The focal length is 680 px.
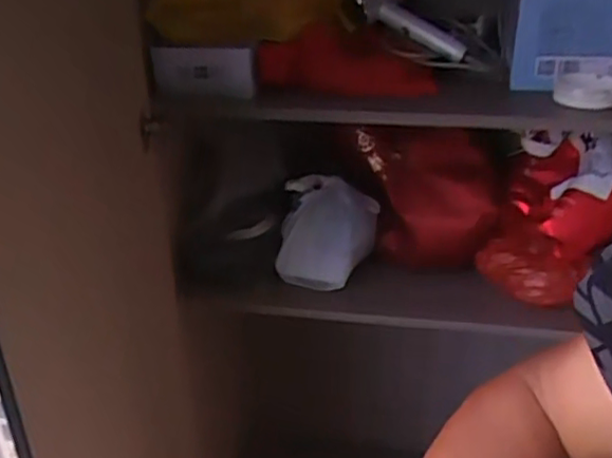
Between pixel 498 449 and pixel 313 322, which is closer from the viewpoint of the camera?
pixel 498 449

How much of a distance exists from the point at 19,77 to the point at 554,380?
1.014 metres

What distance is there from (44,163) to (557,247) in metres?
0.909

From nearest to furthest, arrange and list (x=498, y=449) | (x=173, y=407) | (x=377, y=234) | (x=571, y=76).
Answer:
1. (x=498, y=449)
2. (x=571, y=76)
3. (x=377, y=234)
4. (x=173, y=407)

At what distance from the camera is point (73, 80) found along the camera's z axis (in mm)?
1081

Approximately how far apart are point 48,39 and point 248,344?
1.963ft

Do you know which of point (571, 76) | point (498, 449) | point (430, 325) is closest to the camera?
point (498, 449)

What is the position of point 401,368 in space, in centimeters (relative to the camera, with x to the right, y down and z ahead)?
(17.5, 25.7, 124.1)

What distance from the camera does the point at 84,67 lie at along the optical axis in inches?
41.50

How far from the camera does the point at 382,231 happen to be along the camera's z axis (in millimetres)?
1210

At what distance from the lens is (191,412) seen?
1349 millimetres

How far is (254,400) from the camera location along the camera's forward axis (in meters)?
1.335

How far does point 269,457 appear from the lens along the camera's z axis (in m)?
1.433

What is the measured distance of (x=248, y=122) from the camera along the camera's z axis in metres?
1.024

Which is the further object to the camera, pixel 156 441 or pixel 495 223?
pixel 156 441

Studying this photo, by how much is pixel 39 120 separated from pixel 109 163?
0.440 ft

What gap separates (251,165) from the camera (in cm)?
113.7

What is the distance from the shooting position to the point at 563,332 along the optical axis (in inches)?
43.31

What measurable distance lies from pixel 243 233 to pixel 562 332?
0.566 metres

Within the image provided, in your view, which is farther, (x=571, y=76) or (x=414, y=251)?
(x=414, y=251)

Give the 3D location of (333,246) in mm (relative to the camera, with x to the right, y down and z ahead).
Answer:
(48, 30, 1173)

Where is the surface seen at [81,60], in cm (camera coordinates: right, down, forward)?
(-34.0, -25.6, 103.9)

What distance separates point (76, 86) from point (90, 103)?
0.118 ft
